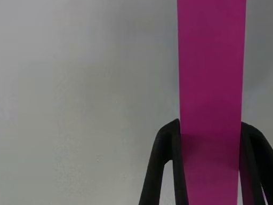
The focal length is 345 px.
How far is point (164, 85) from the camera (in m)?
0.134
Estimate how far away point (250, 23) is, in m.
0.127
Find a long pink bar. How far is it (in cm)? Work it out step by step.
Pixel: (211, 64)
Edges: (180, 129), (240, 129)
Apparent size = 240 − 180 = 60 px
Physical size ≈ 2.0 cm
Distance from the camera = focal length × physical size / apparent size = 345 × 2.0 / 60 = 11.5 cm
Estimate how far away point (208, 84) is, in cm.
10.9
